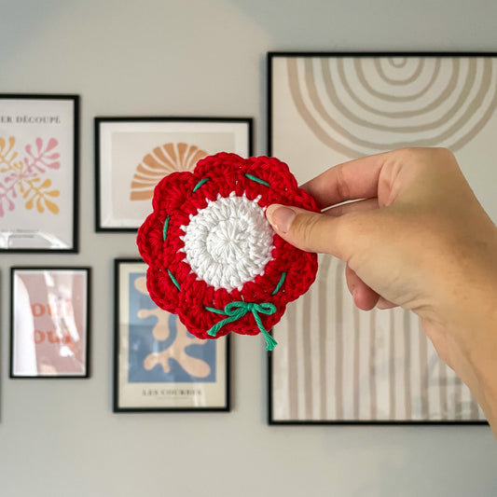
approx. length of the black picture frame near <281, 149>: 2 ft.
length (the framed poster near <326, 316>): 2 ft.
